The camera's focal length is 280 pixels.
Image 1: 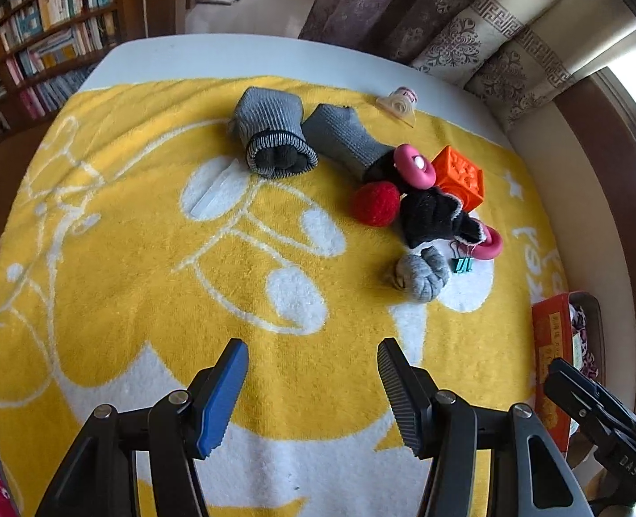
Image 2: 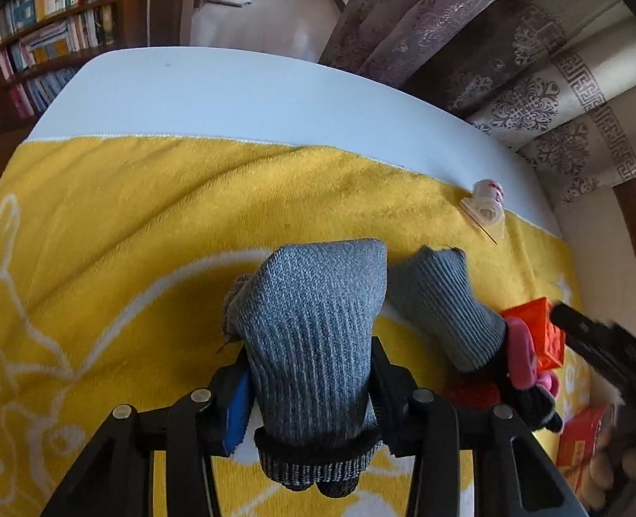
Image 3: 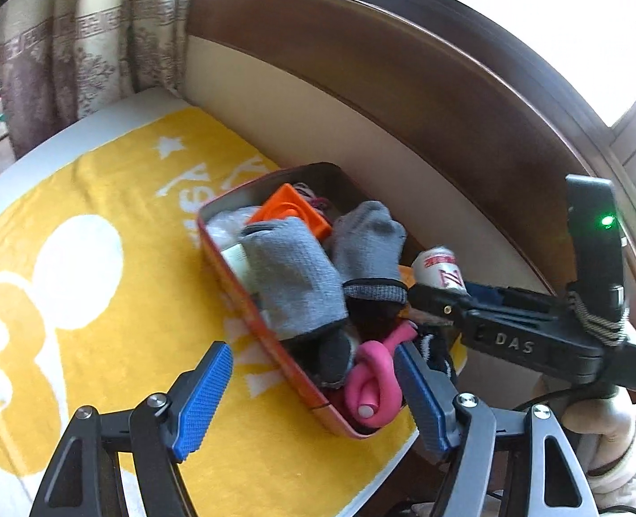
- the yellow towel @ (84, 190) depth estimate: 0.268 m
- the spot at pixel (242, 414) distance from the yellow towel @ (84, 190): 0.351 m
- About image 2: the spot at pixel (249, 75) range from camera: 0.229 m
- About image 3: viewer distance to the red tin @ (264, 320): 0.190 m
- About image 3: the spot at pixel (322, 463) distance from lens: 0.187 m
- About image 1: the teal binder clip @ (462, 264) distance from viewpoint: 0.255 m
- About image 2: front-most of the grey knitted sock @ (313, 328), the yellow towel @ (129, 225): the grey knitted sock
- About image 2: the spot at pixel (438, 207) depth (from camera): 0.233 m
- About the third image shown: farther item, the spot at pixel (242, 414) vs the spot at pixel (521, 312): the spot at pixel (242, 414)
